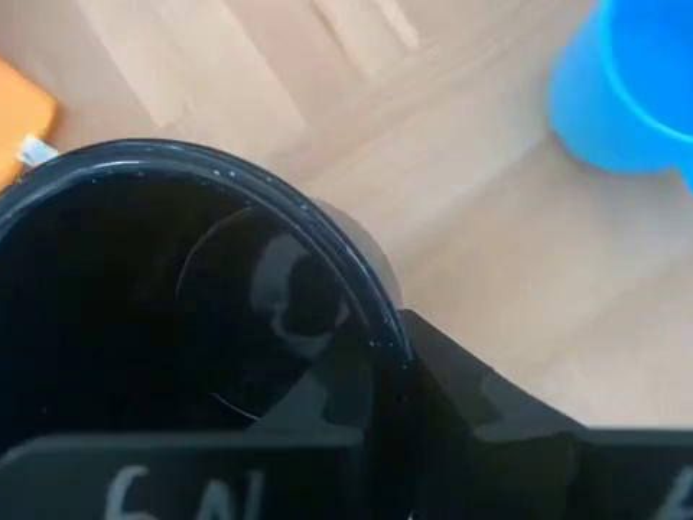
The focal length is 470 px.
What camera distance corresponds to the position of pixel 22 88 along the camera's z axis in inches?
13.73

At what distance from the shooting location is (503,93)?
0.266m

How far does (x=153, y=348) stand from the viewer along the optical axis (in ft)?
0.465

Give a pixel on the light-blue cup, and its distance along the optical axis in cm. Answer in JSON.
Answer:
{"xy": [661, 100], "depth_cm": 25.4}

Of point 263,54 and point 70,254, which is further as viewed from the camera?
point 263,54

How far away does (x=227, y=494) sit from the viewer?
0.114 feet

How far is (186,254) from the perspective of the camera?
0.487ft

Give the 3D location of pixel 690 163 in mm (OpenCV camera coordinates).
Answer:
(159, -44, 220)

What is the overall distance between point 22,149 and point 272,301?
1.038 feet

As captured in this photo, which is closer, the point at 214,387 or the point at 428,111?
the point at 214,387

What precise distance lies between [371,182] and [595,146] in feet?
0.384

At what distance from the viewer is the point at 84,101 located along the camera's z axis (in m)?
0.349

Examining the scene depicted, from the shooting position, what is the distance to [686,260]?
0.836 feet

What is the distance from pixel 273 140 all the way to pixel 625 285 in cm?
23.5

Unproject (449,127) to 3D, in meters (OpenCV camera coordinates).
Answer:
(0.059, -0.076, 0.271)

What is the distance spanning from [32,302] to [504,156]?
0.238 metres

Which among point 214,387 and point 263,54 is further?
point 263,54

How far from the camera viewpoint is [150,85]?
33.9 cm
